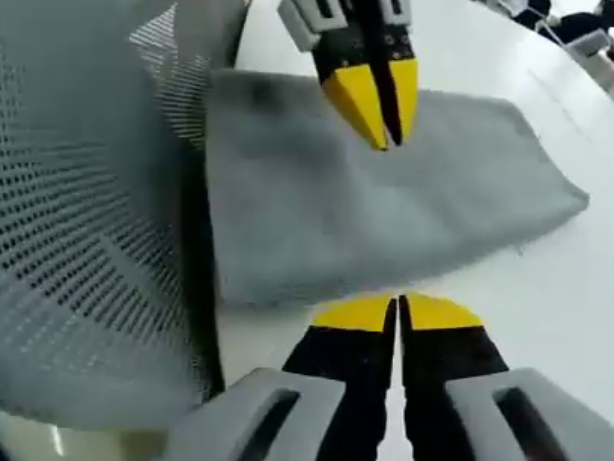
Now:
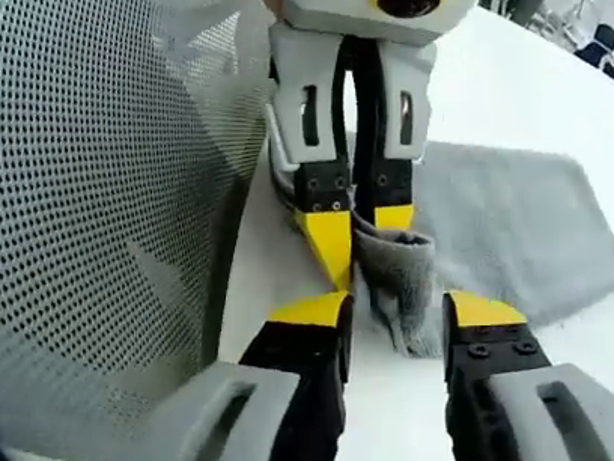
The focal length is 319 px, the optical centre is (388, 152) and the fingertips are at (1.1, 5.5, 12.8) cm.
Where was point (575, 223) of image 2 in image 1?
[517, 159]
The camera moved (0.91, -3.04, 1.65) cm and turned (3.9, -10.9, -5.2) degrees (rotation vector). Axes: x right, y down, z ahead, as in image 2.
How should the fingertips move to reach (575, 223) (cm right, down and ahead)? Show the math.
Same point in image 1: (517, 159)
Lens distortion: too large to triangulate
Depth: about 30.1 cm
Right of the camera: about 20.6 cm
Down from the camera: about 7.9 cm
From the fingertips = (right, down, depth) - fingertips = (20.6, 7.9, 30.1) - (1.1, 5.5, 12.8) = (19.5, 2.4, 17.3) cm
Between the fingers? no
